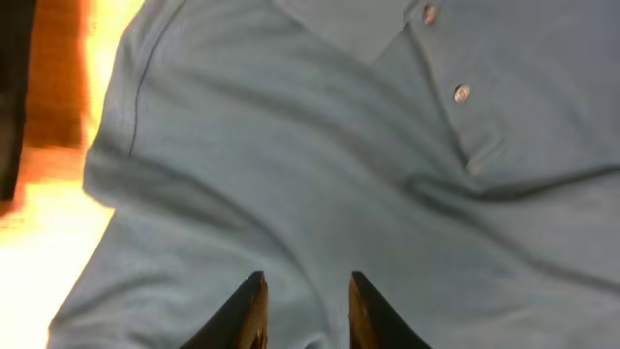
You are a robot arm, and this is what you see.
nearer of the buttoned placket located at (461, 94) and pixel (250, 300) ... pixel (250, 300)
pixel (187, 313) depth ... 23.5 centimeters
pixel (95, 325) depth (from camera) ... 22.3 centimeters
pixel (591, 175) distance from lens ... 28.4 centimeters
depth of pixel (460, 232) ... 26.9 centimeters
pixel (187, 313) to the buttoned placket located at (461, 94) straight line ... 26.5 centimeters
